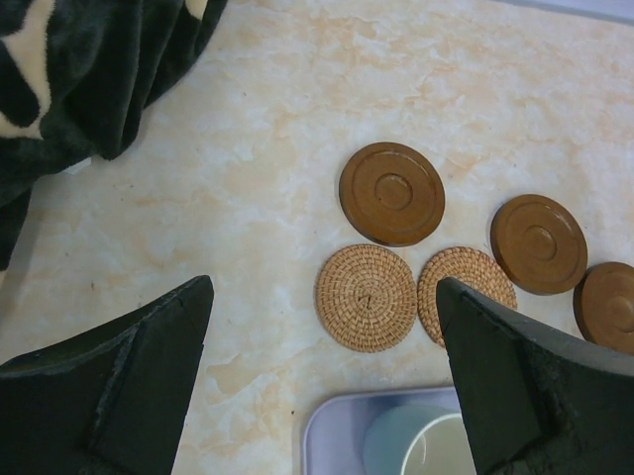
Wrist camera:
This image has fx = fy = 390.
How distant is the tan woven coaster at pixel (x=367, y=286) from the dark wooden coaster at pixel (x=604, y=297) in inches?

10 inches

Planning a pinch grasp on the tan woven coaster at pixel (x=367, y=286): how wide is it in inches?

4 inches

